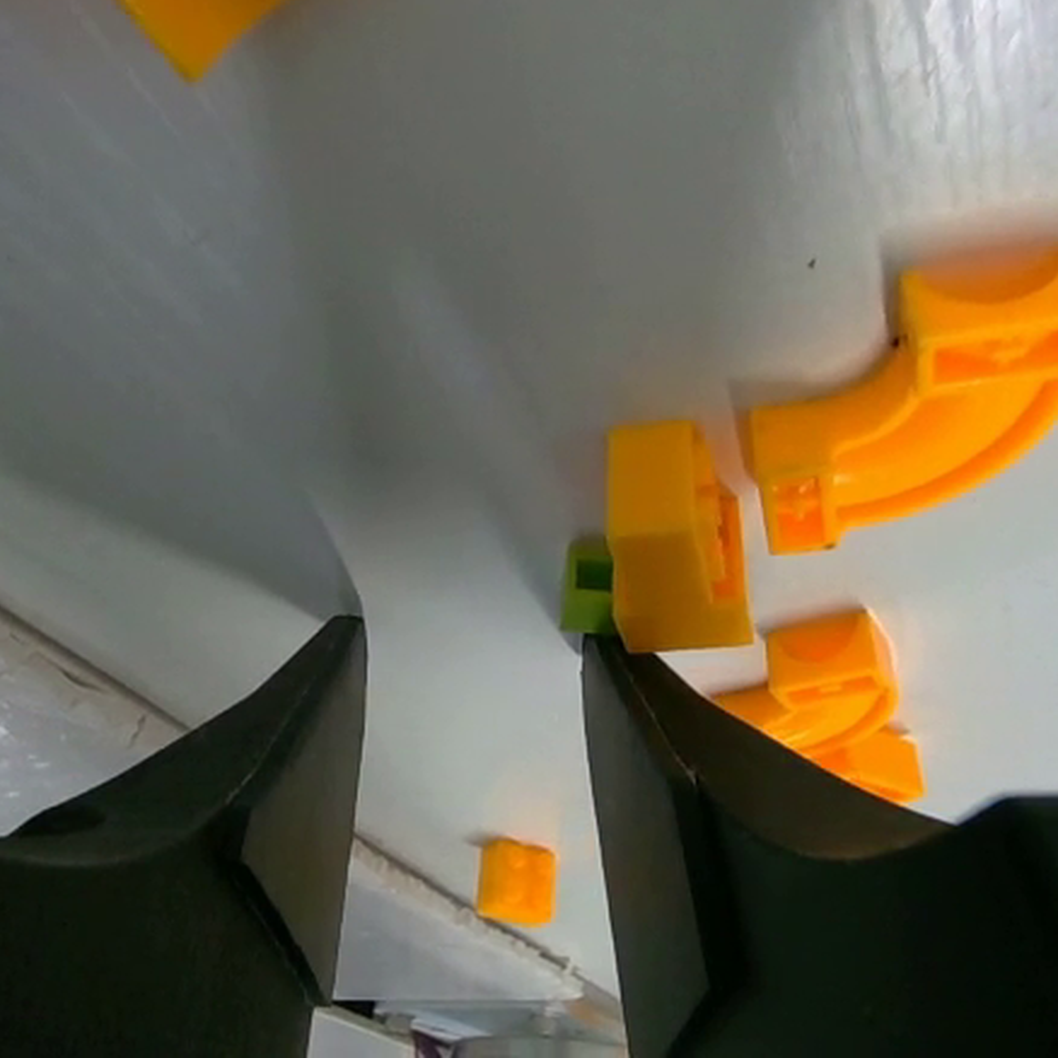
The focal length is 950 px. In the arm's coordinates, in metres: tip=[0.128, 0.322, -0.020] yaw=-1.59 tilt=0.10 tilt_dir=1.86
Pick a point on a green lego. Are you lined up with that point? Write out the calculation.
Green lego: pixel (585, 588)
Spot straight below the gripper: (473, 624)
Offset right in the image: about 0.017 m
Offset up in the image: about 0.018 m
Image right, in the arm's axes = (cos(yaw), sin(yaw)) = (cos(-1.59), sin(-1.59)) = (-0.019, -1.000)
Image up, in the arm's axes = (-sin(yaw), cos(yaw)) = (1.000, -0.019)
Move = offset right * image right + offset up * image up = 0.017 * (-0.019, -1.000) + 0.018 * (1.000, -0.019) = (0.018, -0.017) m
Goal = tip + move = (0.128, 0.322) + (0.018, -0.017) = (0.146, 0.305) m
Distance to move = sqrt(0.018^2 + (-0.017)^2) = 0.025 m
Lined up (within 0.02 m)? 0.025 >= 0.02, so no
